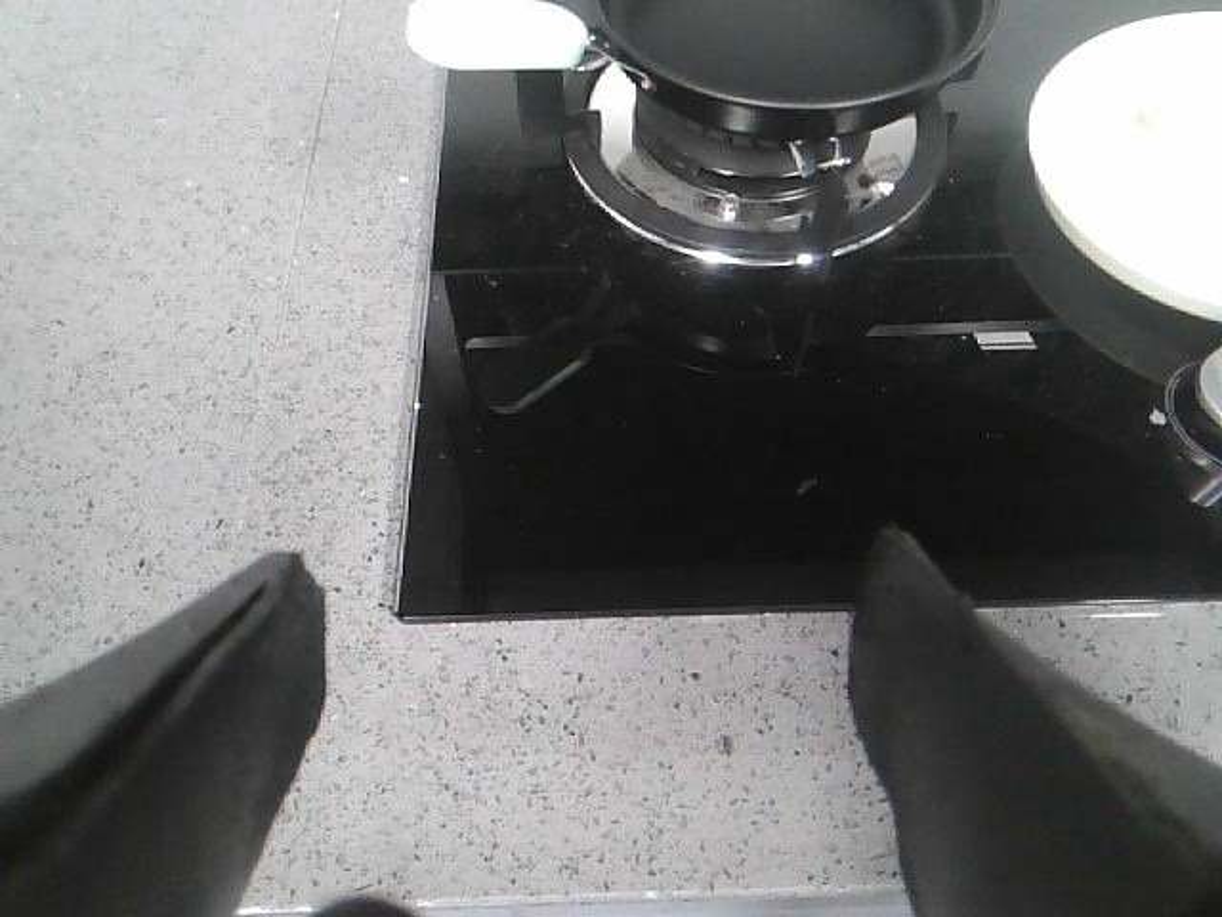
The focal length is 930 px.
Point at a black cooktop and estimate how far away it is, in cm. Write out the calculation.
Pixel: (728, 428)
Opposite edges: (427, 319), (1133, 298)
Span in the image = sqrt((1133 - 427)**2 + (319 - 298)**2) = 706 px
Actual span ~ 29.6 cm
Distance from the camera = focal length * actual span / span in the image = 930 * 29.6 / 706 = 39.0 cm
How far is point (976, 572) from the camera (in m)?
0.330
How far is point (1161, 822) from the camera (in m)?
0.066
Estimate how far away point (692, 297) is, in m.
0.397
